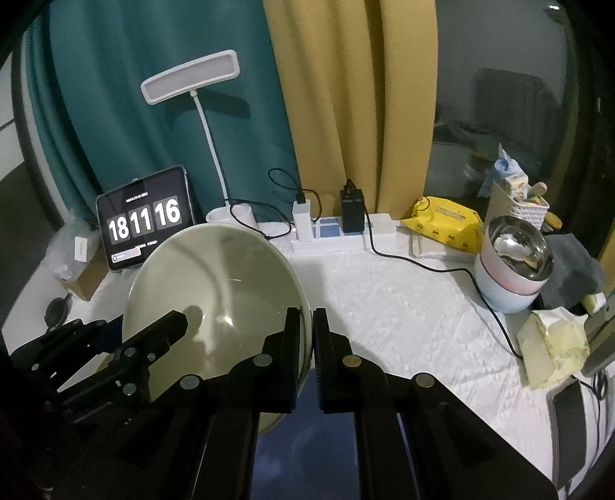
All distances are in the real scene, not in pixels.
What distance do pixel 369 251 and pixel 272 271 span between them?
0.296m

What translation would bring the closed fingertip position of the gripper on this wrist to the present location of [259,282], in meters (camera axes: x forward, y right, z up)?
(0.025, -0.032, 0.016)

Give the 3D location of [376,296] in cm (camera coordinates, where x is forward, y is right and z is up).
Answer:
(32.6, 10.3, -6.6)

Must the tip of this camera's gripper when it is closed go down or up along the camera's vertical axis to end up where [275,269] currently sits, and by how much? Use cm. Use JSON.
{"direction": "up", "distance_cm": 2.6}

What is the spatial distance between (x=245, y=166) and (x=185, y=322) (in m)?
0.368

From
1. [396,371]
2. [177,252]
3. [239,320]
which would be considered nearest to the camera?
[177,252]

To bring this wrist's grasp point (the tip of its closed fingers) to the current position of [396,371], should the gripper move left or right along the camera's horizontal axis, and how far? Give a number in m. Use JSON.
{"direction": "right", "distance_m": 0.105}

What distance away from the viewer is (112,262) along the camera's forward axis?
16.03 inches

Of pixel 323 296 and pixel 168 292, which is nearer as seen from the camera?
pixel 168 292

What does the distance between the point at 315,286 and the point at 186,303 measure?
9.06 inches

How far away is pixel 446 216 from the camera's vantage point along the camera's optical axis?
34.3 cm

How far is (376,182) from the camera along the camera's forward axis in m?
0.407

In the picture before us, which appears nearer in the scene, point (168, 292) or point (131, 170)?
point (168, 292)

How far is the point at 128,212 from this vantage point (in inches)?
15.77

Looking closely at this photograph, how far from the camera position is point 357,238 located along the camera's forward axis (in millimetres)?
399

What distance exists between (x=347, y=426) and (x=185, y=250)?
0.229 metres

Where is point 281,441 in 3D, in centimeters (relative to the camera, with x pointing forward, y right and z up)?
(19.0, -2.5, -20.2)

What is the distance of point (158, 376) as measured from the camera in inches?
4.50

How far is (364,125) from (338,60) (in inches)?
4.57

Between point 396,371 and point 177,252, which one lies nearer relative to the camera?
point 177,252

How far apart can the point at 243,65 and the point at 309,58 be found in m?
0.148

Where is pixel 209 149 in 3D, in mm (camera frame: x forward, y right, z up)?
(372, -171, 181)

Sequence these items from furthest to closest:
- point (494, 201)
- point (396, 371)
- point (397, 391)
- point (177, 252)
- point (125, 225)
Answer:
point (125, 225), point (494, 201), point (396, 371), point (177, 252), point (397, 391)

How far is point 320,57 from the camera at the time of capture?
0.769 ft

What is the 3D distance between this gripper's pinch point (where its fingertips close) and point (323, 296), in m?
0.216

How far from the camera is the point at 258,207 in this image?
47.6 centimetres

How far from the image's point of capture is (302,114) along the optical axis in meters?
0.327
